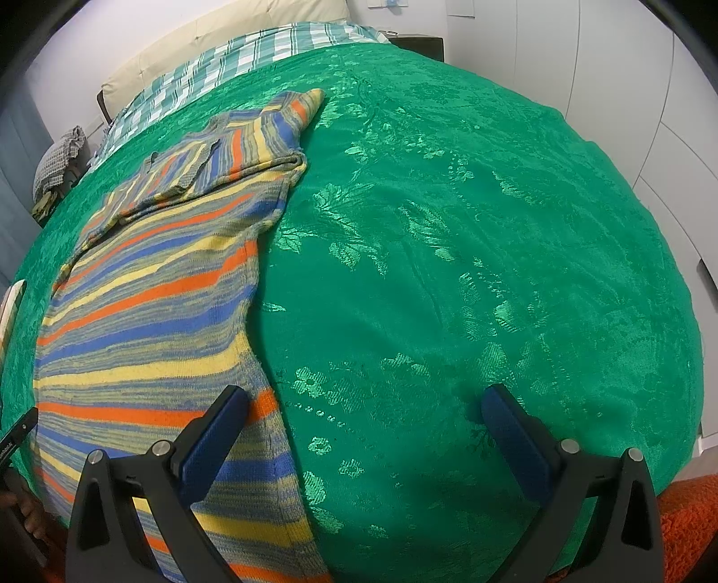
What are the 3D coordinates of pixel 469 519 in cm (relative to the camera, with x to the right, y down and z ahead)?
(4.0, 8.1, 8.0)

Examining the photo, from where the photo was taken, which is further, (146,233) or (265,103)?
(265,103)

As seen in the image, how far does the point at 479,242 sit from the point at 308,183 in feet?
0.402

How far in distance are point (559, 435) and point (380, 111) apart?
29.8cm

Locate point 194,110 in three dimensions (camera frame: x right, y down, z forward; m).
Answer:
(-0.444, -0.511, 0.485)

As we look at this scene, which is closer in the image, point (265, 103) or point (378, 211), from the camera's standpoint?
point (378, 211)

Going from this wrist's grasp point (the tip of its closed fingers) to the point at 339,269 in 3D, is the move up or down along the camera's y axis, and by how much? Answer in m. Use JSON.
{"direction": "up", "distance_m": 0.056}

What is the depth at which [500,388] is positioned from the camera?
0.308ft

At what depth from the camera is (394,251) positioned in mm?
143

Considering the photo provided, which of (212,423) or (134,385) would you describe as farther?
(134,385)

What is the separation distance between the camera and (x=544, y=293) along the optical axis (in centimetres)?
12.0

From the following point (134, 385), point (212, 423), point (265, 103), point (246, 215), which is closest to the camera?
point (212, 423)

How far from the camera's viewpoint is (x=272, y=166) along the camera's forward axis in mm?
202

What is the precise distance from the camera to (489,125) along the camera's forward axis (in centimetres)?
20.2

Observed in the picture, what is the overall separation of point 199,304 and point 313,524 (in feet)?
0.414

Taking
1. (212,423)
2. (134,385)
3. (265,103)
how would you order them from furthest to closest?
(265,103) → (134,385) → (212,423)

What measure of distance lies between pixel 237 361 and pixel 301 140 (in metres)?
0.206

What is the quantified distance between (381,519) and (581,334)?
0.122 metres

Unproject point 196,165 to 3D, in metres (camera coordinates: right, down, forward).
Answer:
(-0.183, -0.154, 0.233)

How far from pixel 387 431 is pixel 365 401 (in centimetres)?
1.5

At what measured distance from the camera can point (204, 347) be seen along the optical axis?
0.413ft

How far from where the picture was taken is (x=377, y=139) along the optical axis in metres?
0.201

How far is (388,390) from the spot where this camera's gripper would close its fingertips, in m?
0.022

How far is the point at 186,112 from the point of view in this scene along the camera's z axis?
52.5cm

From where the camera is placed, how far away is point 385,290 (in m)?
0.132

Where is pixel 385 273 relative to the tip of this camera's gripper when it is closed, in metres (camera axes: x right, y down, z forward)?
(0.008, -0.053, 0.007)

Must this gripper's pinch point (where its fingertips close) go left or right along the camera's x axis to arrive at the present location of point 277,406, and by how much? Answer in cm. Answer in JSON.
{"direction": "left", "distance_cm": 3.8}
